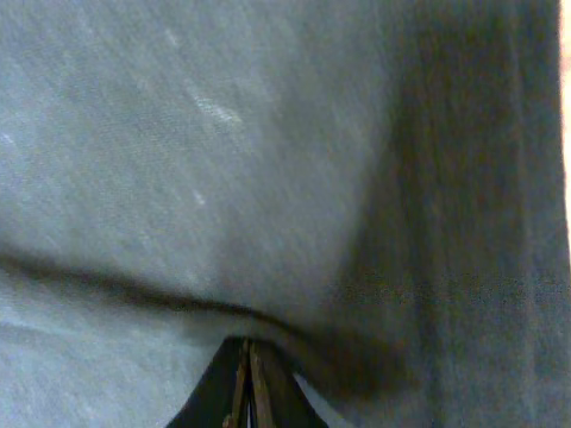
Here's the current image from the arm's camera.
I'd like to know which is nearer the camera: the surface at (432, 362) or the surface at (43, 350).
[A] the surface at (432, 362)
[B] the surface at (43, 350)
Answer: [A]
Need depth of the surface at (171, 81) from the camera.
[A] 8 cm
[B] 5 cm
Answer: [A]
I'd like to know the distance between the surface at (527, 120) and the surface at (432, 362).
[A] 5 cm
[B] 9 cm
Answer: [A]
Please report the distance between the lens and the surface at (546, 398).
[A] 9 cm
[B] 15 cm
Answer: [A]
Say the depth of the surface at (525, 214).
[A] 15 cm
[B] 8 cm
[C] 32 cm
[D] 4 cm
Answer: [B]
